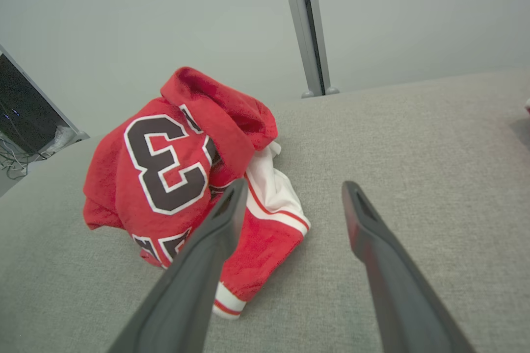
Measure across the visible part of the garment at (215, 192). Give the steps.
Real span: about 15.6 cm
Endpoints: (118, 127), (295, 246)
Span in pixels = sqrt((295 - 118)^2 + (246 - 127)^2) = 213 px
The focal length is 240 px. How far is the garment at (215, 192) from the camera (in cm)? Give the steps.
Depth = focal length * real span / span in pixels = 240 * 15.6 / 213 = 17.6 cm
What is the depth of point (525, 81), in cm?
29.8
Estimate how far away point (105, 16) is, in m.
0.618
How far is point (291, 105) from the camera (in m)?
0.394
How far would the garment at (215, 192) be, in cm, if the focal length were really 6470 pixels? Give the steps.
Depth = focal length * real span / span in pixels = 6470 * 15.6 / 213 = 473.9 cm
